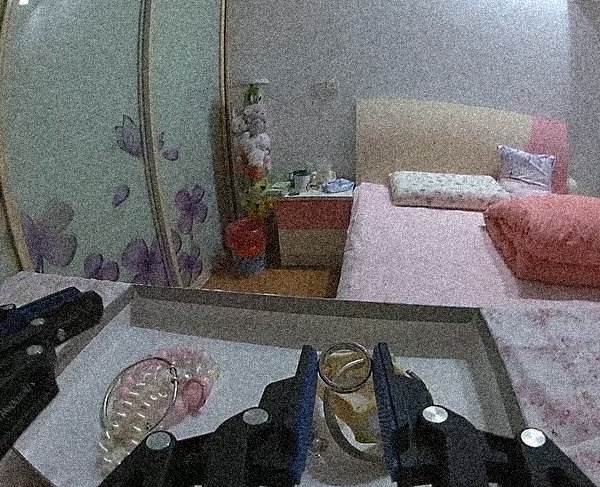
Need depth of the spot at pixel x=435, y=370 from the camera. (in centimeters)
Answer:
21.3 cm
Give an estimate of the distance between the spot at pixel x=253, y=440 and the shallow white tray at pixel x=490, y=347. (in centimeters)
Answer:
19.7 cm
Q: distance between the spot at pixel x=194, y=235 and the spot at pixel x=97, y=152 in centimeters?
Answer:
85.2 cm
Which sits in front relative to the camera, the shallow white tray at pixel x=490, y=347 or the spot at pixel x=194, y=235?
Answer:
The shallow white tray at pixel x=490, y=347
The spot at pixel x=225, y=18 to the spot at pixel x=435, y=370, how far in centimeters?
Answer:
243.3 cm
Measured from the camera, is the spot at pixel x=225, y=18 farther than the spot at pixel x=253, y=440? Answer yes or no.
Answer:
Yes
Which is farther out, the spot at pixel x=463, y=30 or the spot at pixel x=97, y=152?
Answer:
The spot at pixel x=463, y=30
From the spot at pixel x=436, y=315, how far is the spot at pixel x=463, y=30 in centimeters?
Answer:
219.9 cm
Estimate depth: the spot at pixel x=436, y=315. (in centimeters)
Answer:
23.8 cm
